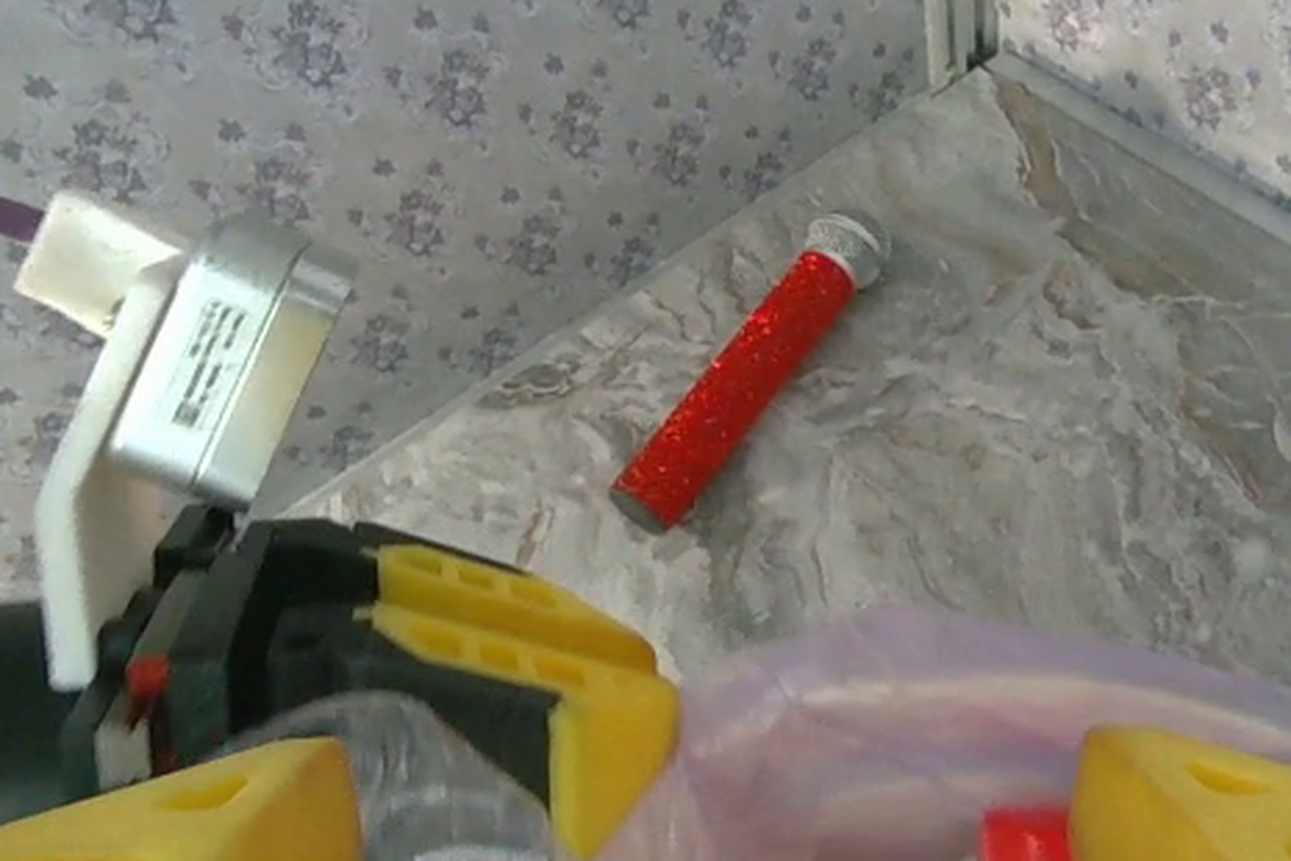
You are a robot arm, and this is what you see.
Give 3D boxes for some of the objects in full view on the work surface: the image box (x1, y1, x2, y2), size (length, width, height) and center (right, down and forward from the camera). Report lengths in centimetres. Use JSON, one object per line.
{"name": "red glitter microphone", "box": [611, 214, 888, 530], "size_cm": [21.6, 4.0, 4.5], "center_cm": [6.3, -3.1, 61.2]}

